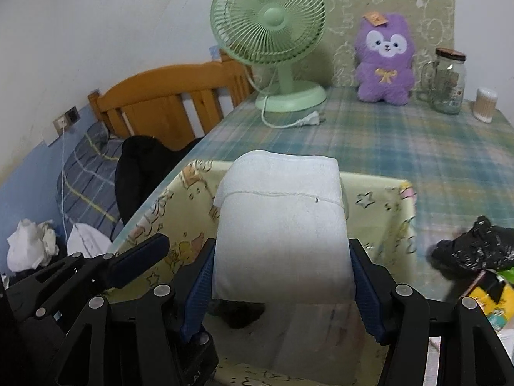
distance from camera to the green fan at pixel x=268, y=11? (Unit: centimetres) Just the number. 32.1
I'd like to know which is nearer the camera: the purple plush toy at pixel x=385, y=47 or the white roll at pixel x=281, y=237. white roll
From this photo, how wide is the white roll at pixel x=281, y=237? (Unit: centimetres) Just the number. 6.2
how far apart the white roll at pixel x=281, y=237 and the green fan at pixel x=268, y=11
(Unit: centimetres) Just the number. 38.0
